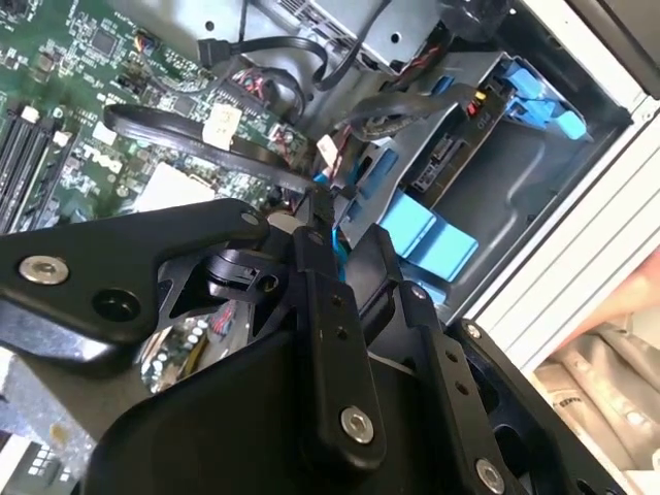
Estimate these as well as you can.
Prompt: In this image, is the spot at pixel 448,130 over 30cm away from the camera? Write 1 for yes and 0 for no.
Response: 0

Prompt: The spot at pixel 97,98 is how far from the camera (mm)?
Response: 269mm

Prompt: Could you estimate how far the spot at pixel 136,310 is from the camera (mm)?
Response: 67mm

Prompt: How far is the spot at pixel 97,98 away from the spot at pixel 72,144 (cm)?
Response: 3.7cm

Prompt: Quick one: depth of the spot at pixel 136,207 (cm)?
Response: 29.7cm

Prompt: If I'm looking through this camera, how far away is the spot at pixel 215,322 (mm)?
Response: 277mm

